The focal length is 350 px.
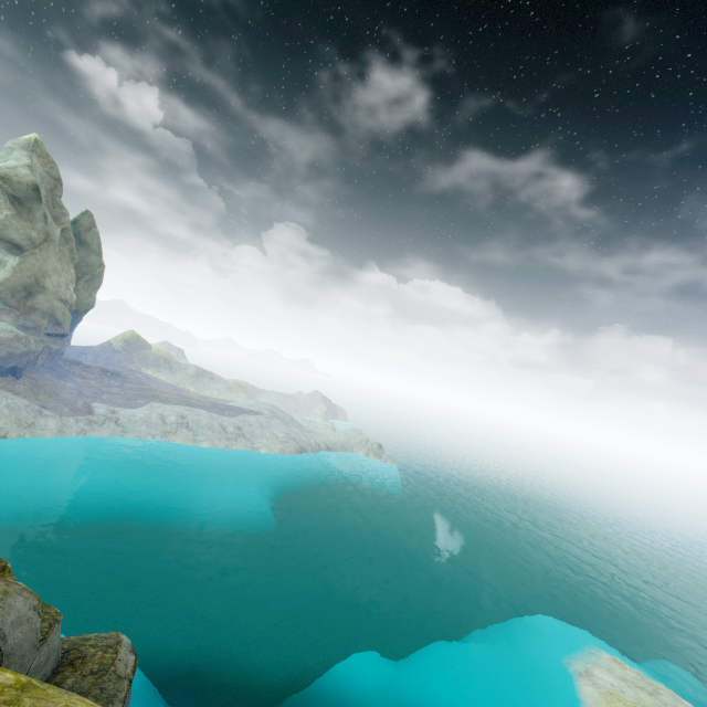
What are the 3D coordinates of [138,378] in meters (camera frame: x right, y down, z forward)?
(-35.31, 4.08, 58.09)

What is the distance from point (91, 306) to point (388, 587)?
62.6m

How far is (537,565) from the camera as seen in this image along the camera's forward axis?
5875 cm

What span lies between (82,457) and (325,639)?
28.4m

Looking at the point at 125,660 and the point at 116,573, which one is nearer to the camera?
the point at 125,660

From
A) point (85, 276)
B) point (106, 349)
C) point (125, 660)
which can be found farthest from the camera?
point (106, 349)

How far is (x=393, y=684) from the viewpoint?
1820 cm

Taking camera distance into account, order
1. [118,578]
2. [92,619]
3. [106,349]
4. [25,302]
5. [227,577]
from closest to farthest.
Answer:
[92,619] → [118,578] → [227,577] → [25,302] → [106,349]

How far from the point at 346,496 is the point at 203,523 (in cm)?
2838

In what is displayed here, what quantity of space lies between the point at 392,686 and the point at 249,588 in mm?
19585

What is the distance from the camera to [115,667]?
38.9 feet

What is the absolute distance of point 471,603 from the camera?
42.2 metres

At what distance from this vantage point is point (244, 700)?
80.1 feet

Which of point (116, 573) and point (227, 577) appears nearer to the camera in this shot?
point (116, 573)

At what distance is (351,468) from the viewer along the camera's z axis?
6053cm

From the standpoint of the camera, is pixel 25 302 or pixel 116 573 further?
pixel 25 302

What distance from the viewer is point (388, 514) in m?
55.3

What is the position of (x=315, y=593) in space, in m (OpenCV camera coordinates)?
(-3.91, 24.64, 36.25)

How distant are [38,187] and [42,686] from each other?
57266 mm

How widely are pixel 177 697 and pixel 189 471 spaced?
19.6m

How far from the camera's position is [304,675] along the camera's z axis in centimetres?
2748

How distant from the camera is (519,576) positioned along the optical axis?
52.6 m

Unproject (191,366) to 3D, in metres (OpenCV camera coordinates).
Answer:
(-34.05, 2.67, 74.38)
